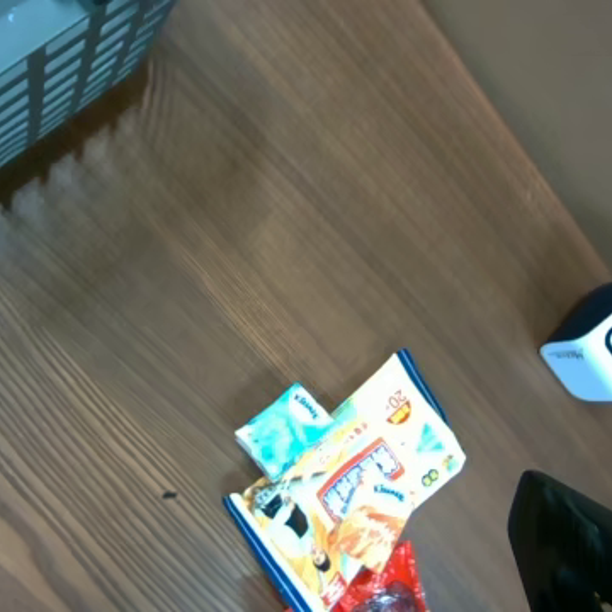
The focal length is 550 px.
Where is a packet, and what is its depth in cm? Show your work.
Location: (320, 519)
Edges: (266, 567), (443, 415)
Apparent size = sqrt((443 - 266)^2 + (567 - 415)^2) = 233 px
Actual size: about 21.4 cm
Depth = focal length * actual size / apparent size = 550 * 21.4 / 233 = 50.5 cm
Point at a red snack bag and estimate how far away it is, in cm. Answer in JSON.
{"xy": [395, 583], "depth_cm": 51.2}
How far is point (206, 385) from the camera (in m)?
0.490
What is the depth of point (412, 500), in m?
0.513
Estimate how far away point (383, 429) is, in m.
0.507
